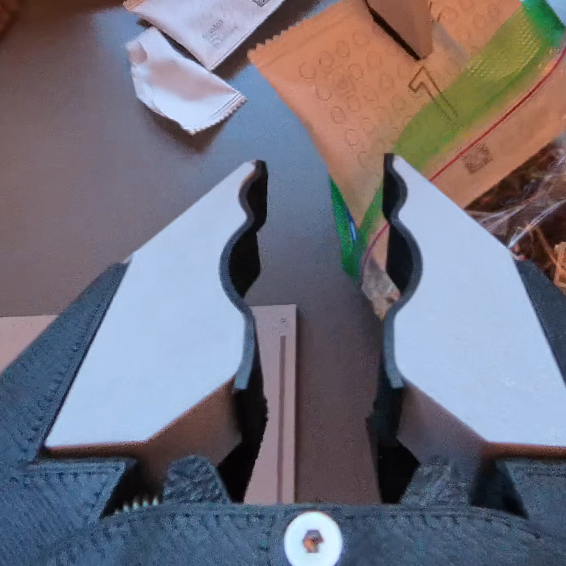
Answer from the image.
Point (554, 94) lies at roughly 15.9 centimetres from the camera.
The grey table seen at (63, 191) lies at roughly 27.3 centimetres from the camera.
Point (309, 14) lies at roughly 27.9 centimetres from the camera.
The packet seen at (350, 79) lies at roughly 15.6 centimetres from the camera.
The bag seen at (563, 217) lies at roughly 16.8 centimetres from the camera.
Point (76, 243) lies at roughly 26.2 centimetres from the camera.
